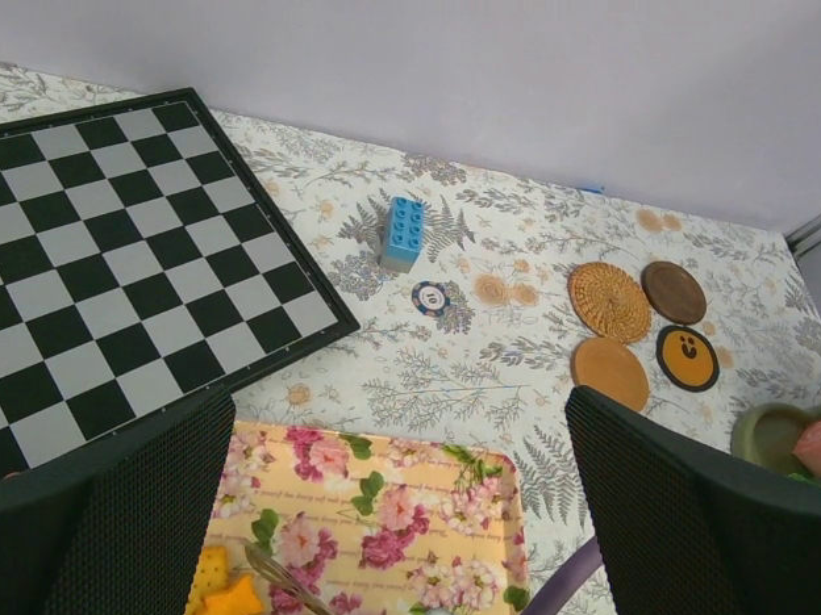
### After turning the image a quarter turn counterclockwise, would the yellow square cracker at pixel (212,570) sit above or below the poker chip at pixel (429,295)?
below

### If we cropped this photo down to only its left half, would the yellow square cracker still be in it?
yes

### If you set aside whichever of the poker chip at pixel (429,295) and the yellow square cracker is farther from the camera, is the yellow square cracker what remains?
yes

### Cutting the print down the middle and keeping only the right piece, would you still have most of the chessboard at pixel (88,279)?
no

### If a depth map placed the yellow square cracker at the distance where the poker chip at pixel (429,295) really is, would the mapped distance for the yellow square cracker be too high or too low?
too high

